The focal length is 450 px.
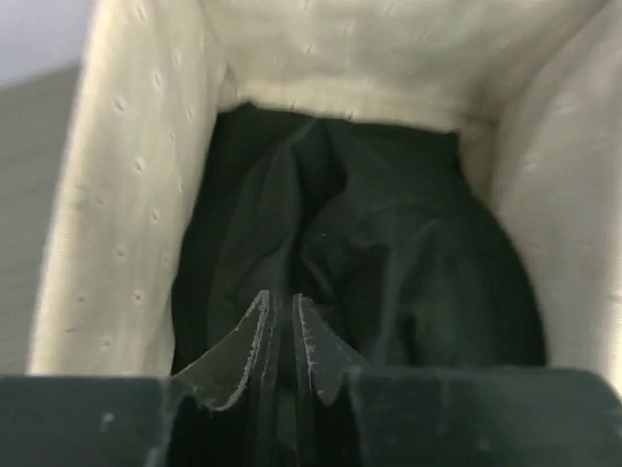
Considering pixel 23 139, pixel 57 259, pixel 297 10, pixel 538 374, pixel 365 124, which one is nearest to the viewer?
pixel 538 374

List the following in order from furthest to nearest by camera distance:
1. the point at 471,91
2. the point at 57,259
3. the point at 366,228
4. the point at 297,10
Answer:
1. the point at 471,91
2. the point at 297,10
3. the point at 366,228
4. the point at 57,259

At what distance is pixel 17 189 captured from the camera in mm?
375

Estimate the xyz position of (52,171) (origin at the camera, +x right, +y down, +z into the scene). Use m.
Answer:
(-0.220, -0.053, 0.374)

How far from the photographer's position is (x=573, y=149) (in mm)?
224

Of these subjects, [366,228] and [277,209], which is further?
[277,209]

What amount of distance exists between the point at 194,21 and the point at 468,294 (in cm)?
22.2

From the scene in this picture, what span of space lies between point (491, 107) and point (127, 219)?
25.7 cm

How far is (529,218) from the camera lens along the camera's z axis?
0.26 metres

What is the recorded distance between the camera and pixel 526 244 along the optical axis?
0.26 m

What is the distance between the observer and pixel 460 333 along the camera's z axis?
0.22 meters

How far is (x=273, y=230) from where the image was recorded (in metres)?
0.24

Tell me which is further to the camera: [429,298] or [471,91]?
[471,91]

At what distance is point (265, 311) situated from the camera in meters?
0.12

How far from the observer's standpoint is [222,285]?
254 mm

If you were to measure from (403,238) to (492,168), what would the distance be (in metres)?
0.15

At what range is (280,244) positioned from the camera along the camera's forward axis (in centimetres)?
23.7

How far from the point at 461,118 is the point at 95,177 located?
0.865ft

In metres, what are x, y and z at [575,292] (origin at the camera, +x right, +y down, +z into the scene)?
(0.121, 0.027, 0.208)

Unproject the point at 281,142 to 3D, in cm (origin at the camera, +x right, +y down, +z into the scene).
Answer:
(-1.6, -4.9, 24.7)

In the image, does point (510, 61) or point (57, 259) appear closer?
point (57, 259)

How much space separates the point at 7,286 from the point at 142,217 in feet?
0.69

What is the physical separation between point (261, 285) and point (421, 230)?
86mm
